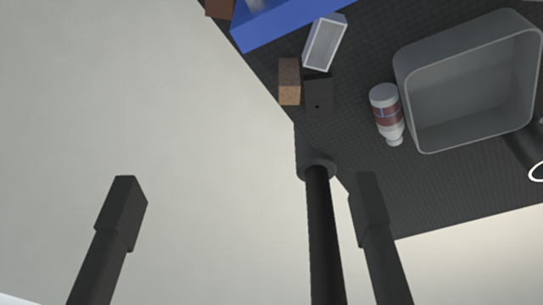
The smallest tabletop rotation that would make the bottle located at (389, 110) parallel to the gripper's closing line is 66°.
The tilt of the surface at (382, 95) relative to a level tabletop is 90°.
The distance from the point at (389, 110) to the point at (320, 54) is 15.2 cm.
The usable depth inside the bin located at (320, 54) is 3.0 cm.
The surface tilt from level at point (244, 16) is 90°.
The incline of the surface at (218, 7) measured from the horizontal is 0°.
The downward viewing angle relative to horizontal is 44°.
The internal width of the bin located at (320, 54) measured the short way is 3.4 cm.
